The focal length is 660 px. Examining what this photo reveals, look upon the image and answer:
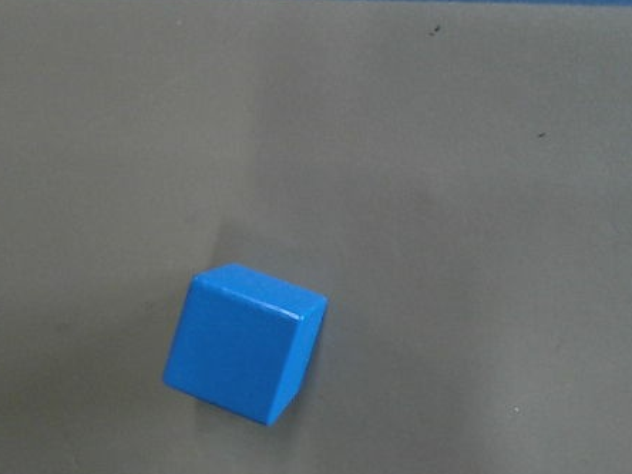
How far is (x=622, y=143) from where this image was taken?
0.281m

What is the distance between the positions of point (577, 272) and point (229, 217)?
163mm

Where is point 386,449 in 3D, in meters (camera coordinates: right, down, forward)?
(0.034, 0.101, 0.312)

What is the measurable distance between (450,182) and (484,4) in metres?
0.080

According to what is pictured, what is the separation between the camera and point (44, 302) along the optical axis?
348mm

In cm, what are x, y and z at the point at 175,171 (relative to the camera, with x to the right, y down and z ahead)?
(-7.0, -3.3, 32.8)

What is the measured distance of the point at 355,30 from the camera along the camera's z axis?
304 millimetres

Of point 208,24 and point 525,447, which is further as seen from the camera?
point 208,24

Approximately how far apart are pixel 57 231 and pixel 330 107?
6.19 inches

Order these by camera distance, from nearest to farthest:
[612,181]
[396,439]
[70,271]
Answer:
[612,181], [396,439], [70,271]

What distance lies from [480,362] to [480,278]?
0.127 ft

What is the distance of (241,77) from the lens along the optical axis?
0.317 meters

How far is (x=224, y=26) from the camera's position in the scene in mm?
317

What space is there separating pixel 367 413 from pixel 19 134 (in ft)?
0.752

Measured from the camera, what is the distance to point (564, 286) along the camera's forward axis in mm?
290

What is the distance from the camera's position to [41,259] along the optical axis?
0.347 metres

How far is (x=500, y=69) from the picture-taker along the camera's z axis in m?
0.291

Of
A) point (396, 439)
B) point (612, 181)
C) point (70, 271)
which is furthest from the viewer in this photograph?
point (70, 271)

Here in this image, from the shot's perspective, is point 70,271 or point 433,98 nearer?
point 433,98

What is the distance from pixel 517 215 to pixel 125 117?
0.643ft

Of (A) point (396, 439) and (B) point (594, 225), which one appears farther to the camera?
(A) point (396, 439)

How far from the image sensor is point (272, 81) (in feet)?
1.030

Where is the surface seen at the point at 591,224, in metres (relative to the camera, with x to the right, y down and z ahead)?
(0.121, -0.006, 0.286)
